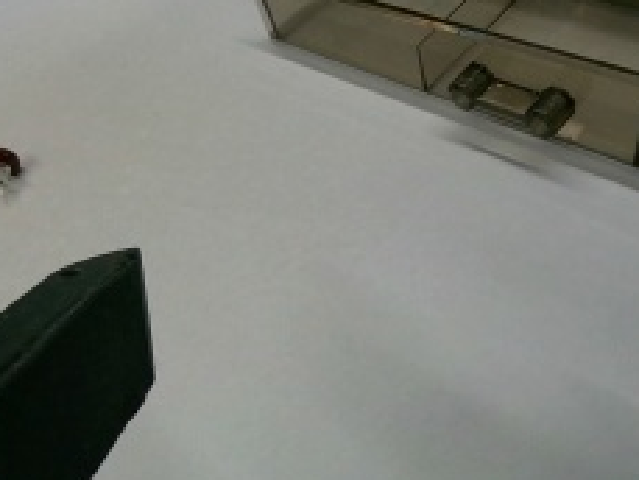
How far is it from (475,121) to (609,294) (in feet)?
0.235

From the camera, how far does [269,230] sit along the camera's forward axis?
0.176m

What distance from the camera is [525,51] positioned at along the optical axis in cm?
15.2

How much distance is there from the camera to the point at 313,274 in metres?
0.161

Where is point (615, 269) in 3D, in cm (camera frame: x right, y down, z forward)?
(7.0, 0.7, 13.8)

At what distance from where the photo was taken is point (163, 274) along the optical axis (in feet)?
0.576

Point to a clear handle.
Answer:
(512, 101)

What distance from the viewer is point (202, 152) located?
0.679ft

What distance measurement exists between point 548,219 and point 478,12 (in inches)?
3.99

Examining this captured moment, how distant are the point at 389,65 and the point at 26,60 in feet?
0.583

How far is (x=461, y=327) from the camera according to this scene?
14.0cm

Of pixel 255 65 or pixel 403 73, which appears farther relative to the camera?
pixel 255 65

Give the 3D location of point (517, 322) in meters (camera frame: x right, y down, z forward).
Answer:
(0.046, 0.019, 0.137)

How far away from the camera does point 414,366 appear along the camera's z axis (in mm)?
136

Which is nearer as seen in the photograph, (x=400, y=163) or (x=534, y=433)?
(x=534, y=433)

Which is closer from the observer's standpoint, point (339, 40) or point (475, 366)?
point (475, 366)

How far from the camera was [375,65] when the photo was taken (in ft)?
0.678

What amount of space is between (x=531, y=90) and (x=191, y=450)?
0.125 m
